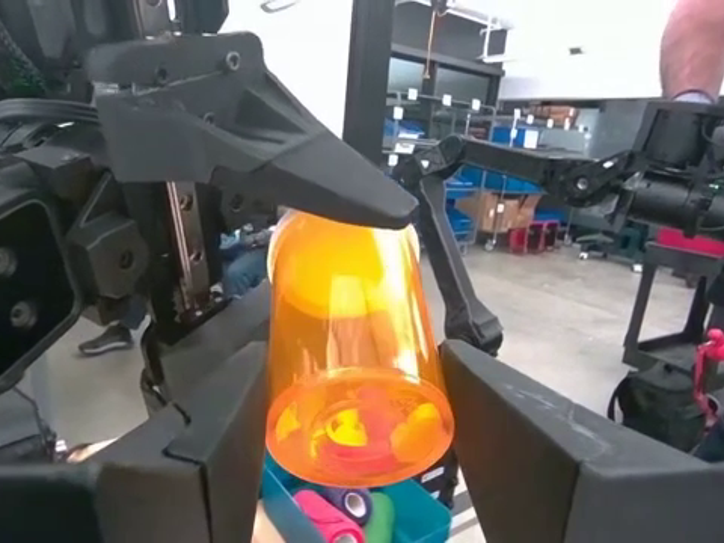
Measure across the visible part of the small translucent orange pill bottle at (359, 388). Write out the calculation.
Real size ≈ 6.0 cm
Edge pixels: (358, 486), (363, 227)
Size in the image = √((363 - 358)² + (486 - 227)²) = 259 px
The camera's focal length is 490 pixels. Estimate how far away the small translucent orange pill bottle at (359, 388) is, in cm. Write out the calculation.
Depth = focal length × real size / size in the image = 490 × 6.0 / 259 = 11.4 cm
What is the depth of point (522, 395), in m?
0.077
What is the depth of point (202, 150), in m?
0.121
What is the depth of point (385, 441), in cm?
10.6
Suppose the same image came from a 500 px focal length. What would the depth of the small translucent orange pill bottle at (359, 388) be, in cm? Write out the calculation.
Depth = focal length × real size / size in the image = 500 × 6.0 / 259 = 11.6 cm
